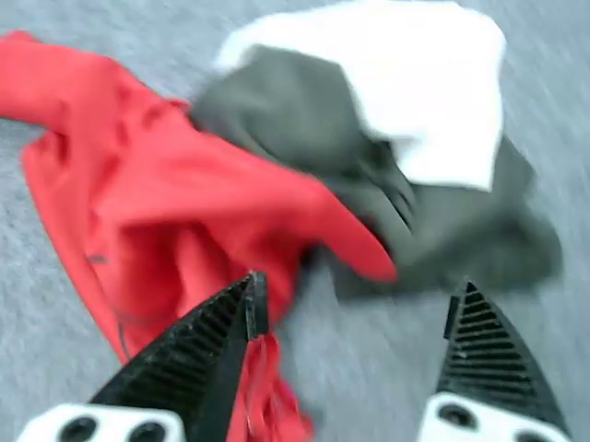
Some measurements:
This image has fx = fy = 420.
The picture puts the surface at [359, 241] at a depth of 22.8 centimeters.
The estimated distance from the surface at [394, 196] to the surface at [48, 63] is 23.2 centimeters.
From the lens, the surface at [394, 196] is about 25.3 centimeters away.
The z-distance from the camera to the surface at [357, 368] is 25.8 centimeters.
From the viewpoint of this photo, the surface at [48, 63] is 26.6 centimeters away.
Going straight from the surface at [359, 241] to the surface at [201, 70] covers 18.5 centimeters.
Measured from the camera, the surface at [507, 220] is 24.9 centimeters away.
